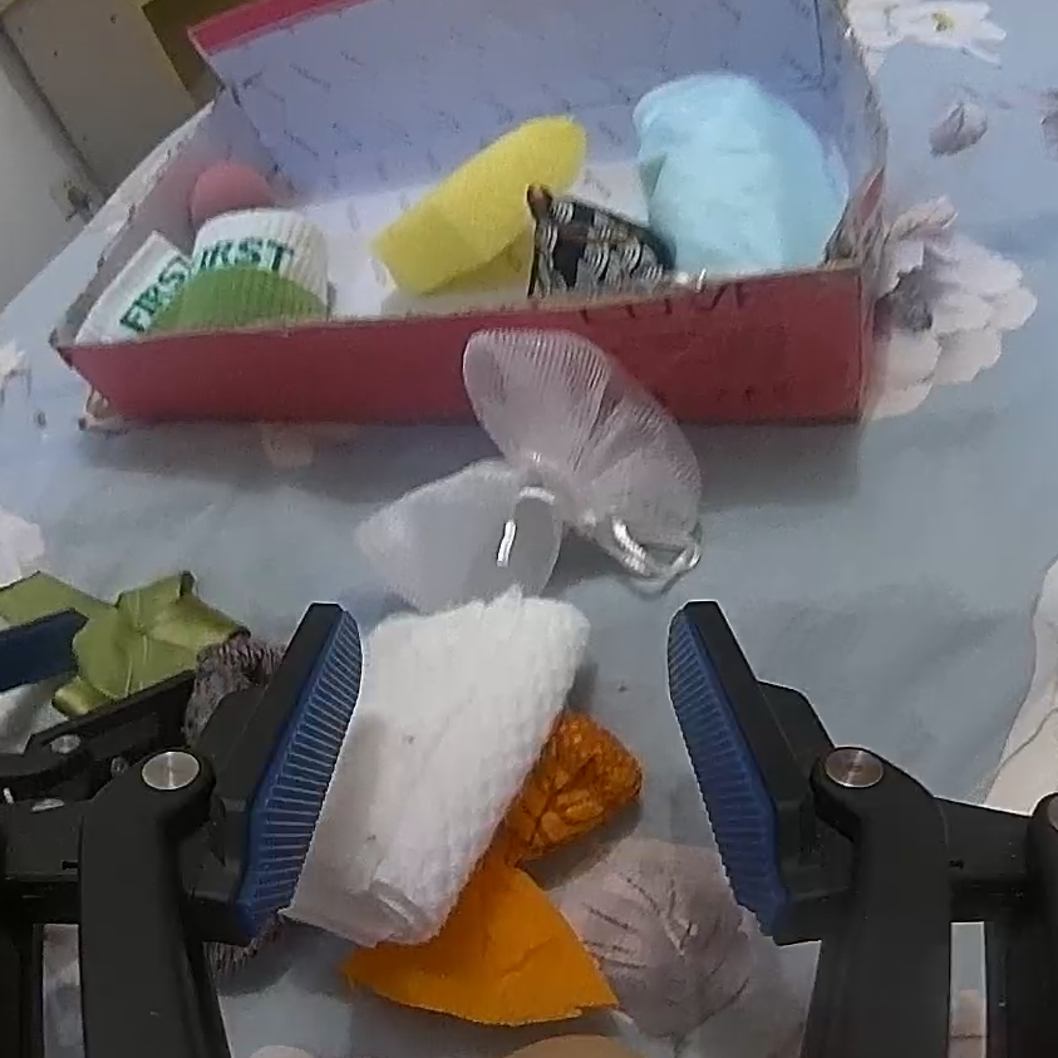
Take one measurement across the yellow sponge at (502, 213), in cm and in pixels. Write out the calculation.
Real size ≈ 7.0 cm
Edge pixels: (410, 290), (585, 144)
Size in pixels = sqrt((585 - 410)^2 + (290 - 144)^2) = 228 px
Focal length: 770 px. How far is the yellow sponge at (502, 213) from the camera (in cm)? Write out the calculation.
Distance from the camera = focal length * real size / size in pixels = 770 * 7.0 / 228 = 23.6 cm
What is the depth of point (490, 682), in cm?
13.9
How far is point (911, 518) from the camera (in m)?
0.158
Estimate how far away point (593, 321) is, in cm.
17.4
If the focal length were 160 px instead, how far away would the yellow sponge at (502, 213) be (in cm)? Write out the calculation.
Distance from the camera = focal length * real size / size in pixels = 160 * 7.0 / 228 = 4.9 cm
